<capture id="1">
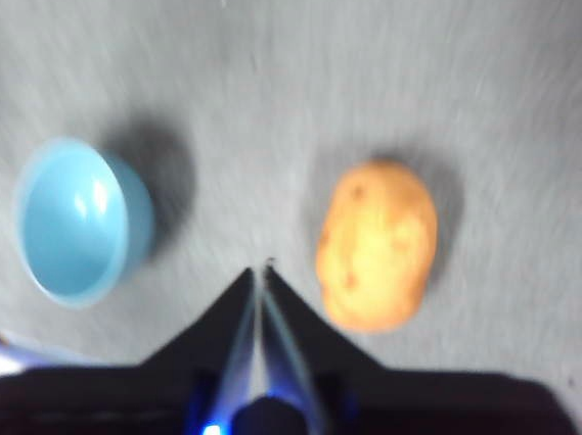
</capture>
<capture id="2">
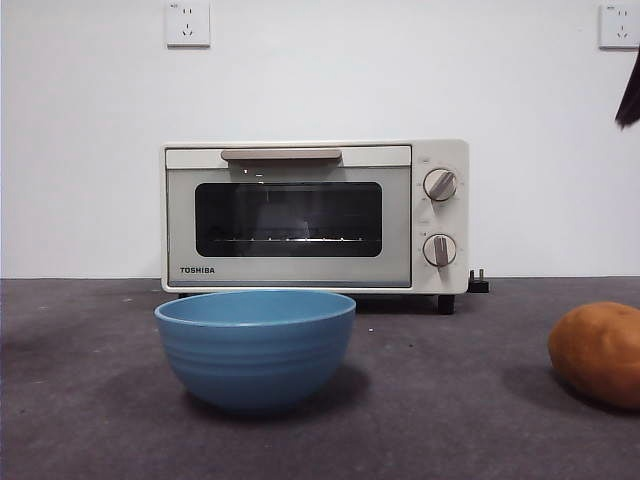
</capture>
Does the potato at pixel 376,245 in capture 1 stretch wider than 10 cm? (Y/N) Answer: N
